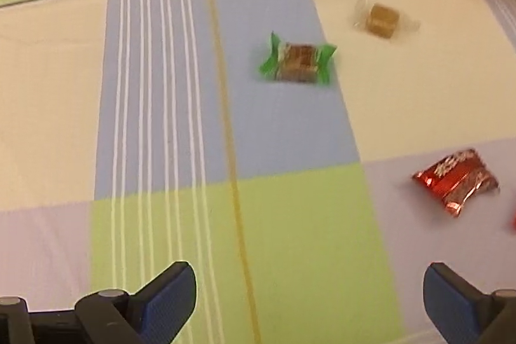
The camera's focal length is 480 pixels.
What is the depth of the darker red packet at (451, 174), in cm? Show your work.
Real size ~ 2.7 cm
Opposite edges: (440, 159), (468, 198)
Size in the image = sqrt((468 - 440)**2 + (198 - 159)**2) = 48 px
Depth = focal length * real size / size in the image = 480 * 2.7 / 48 = 27.0 cm
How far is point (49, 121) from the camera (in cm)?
25.5
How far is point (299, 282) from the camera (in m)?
0.228
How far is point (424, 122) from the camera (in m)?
0.289
